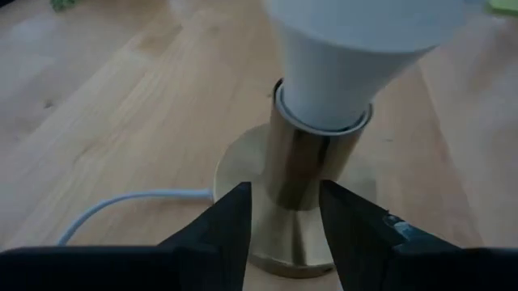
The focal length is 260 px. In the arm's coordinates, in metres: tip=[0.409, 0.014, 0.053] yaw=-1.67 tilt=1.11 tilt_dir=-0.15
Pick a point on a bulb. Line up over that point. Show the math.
Bulb: pixel (351, 40)
Spot straight below the gripper: (285, 193)
Offset right in the picture ≈ 0.004 m
Offset up in the picture ≈ -0.007 m (as if seen from straight overhead; perspective puts the point's pixel above the landing spot)
Picture right, in the arm's axes = (cos(yaw), sin(yaw)) = (cos(-1.67), sin(-1.67)) = (-0.099, -0.995)
Picture up, in the arm's axes = (-sin(yaw), cos(yaw)) = (0.995, -0.099)
Move = offset right * picture right + offset up * picture up = 0.004 * (-0.099, -0.995) + (-0.007) * (0.995, -0.099) = (-0.007, -0.003) m
Goal = tip + move = (0.409, 0.014) + (-0.007, -0.003) = (0.402, 0.011) m
Length of the move = sqrt((-0.007)^2 + (-0.003)^2) = 0.008 m
Lined up before moving (within 0.02 m)? 0.008 < 0.02, so yes
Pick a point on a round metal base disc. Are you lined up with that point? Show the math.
Round metal base disc: pixel (290, 253)
Spot straight below the gripper: (285, 193)
Offset right in the picture ≈ 0.006 m
Offset up in the picture ≈ -0.012 m
Picture right, in the arm's axes = (cos(yaw), sin(yaw)) = (cos(-1.67), sin(-1.67)) = (-0.099, -0.995)
Picture up, in the arm's axes = (-sin(yaw), cos(yaw)) = (0.995, -0.099)
Move = offset right * picture right + offset up * picture up = 0.006 * (-0.099, -0.995) + (-0.012) * (0.995, -0.099) = (-0.013, -0.005) m
Goal = tip + move = (0.409, 0.014) + (-0.013, -0.005) = (0.396, 0.009) m
Length of the move = sqrt((-0.013)^2 + (-0.005)^2) = 0.014 m
Lined up (within 0.02 m)? 0.014 < 0.02, so yes
